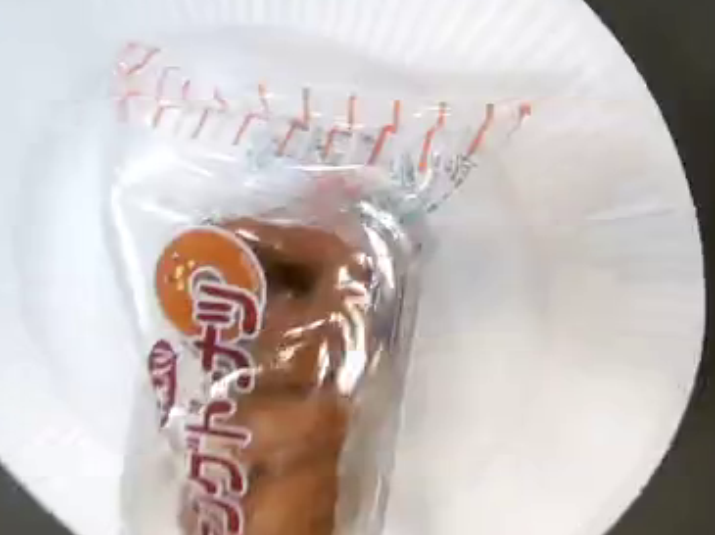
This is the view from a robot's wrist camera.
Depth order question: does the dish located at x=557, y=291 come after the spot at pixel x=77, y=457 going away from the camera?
No.
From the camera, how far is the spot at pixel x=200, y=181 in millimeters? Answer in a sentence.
It's 187 mm away.
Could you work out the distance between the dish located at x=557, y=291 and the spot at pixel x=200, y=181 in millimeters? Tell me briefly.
About 99 mm.
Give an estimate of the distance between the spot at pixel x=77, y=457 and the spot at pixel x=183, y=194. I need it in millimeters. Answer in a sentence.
That's roughly 112 mm.
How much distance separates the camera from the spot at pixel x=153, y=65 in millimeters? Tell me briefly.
184 mm or so.
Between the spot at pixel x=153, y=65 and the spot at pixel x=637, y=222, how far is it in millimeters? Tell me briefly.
About 129 mm apart.
